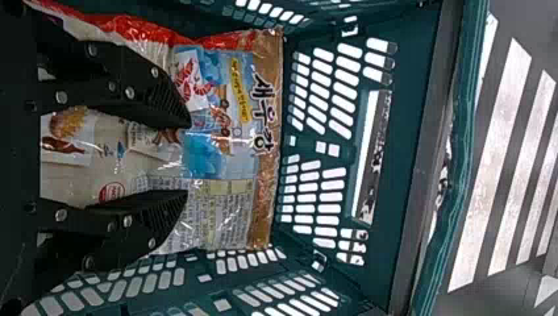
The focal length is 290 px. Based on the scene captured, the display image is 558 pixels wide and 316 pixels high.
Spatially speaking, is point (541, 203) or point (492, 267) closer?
point (492, 267)

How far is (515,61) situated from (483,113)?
63.7 cm

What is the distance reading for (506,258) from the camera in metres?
3.350

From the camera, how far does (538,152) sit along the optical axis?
3.301 m

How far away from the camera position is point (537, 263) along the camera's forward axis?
428.4cm

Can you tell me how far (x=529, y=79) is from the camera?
2714 mm

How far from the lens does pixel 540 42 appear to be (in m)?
2.683

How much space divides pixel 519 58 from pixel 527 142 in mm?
1039

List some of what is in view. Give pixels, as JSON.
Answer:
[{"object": "snack bag", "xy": [230, 148]}]

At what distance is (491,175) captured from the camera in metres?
2.611

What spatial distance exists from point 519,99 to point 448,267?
67.25 inches

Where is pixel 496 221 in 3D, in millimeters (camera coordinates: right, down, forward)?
(2257, 678, 2932)

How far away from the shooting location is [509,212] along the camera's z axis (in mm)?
3115

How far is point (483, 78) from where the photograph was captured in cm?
215.6

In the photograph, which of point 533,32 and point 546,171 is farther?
point 546,171

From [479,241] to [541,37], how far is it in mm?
2022

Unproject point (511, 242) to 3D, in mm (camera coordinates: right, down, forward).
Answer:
(2746, 1023, 3345)

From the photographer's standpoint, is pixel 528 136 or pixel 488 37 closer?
pixel 488 37
